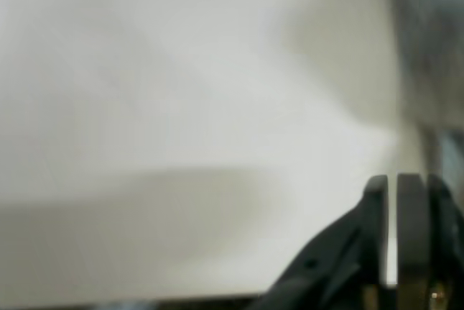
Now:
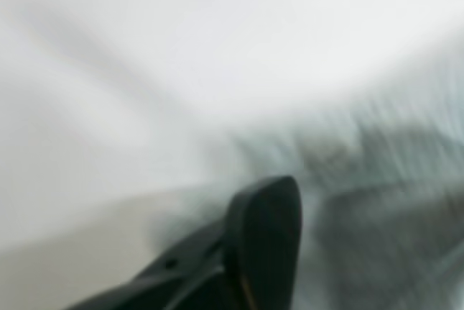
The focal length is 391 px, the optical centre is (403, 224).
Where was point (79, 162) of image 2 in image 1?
out of view
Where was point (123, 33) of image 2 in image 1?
out of view
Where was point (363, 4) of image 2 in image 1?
out of view
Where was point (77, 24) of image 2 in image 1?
out of view
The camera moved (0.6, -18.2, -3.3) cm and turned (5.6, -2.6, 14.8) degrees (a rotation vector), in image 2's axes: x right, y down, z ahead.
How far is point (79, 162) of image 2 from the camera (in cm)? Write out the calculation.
In image 1: out of view, so can't triangulate
Depth ≈ 13.9 cm
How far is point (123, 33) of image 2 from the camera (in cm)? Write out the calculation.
In image 1: out of view, so can't triangulate
Depth ≈ 12.3 cm
